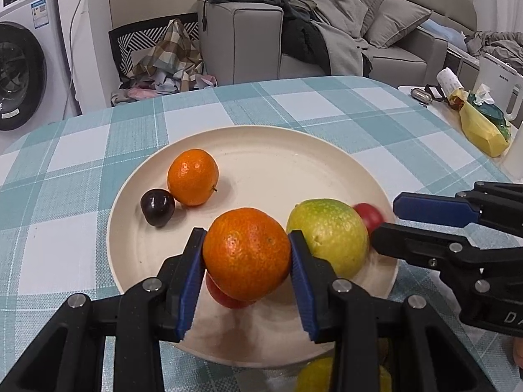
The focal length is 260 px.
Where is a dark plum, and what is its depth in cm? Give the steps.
Position in the image: (157, 206)
Opposite edges: (148, 223), (165, 189)
Apparent size = sqrt((165 - 148)^2 + (223 - 189)^2) = 38 px
Physical size ≈ 2.6 cm
Depth = focal length * physical size / apparent size = 260 * 2.6 / 38 = 17.8 cm
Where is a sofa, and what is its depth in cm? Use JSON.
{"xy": [391, 62], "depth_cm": 103.9}
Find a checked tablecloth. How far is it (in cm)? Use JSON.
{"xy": [45, 200], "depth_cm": 19.3}
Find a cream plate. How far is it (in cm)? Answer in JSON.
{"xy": [296, 158], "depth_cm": 23.2}
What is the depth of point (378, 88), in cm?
41.5
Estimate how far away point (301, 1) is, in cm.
96.4
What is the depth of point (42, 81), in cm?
73.1
